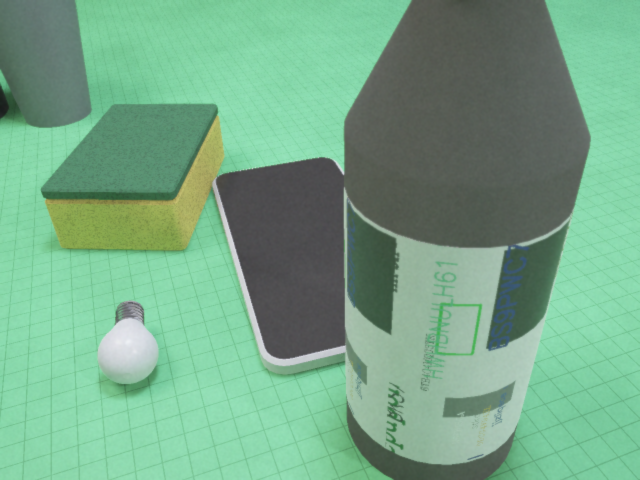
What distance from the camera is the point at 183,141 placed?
325 mm

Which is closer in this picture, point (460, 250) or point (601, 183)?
point (460, 250)

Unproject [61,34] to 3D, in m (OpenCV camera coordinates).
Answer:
(-0.174, -0.139, 0.401)

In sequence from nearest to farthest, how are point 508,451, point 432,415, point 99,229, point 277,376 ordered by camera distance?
point 432,415
point 508,451
point 277,376
point 99,229

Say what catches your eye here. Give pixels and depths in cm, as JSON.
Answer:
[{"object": "bulb", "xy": [128, 346], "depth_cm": 22.4}]

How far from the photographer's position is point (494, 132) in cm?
12.5

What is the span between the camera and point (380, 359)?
0.170 meters

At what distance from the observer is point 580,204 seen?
329 millimetres

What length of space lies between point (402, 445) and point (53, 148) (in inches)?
12.93

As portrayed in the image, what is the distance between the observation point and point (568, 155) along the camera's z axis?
13.1 cm

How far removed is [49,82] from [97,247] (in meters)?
0.171

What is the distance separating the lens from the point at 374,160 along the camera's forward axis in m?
0.136

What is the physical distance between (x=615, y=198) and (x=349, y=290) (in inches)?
8.95

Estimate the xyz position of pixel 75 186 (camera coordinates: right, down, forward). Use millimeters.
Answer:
(-119, -26, 289)

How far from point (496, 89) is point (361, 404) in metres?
0.111

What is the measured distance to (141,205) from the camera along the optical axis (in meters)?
0.289

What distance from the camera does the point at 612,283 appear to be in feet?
0.903

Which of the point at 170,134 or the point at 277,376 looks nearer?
the point at 277,376
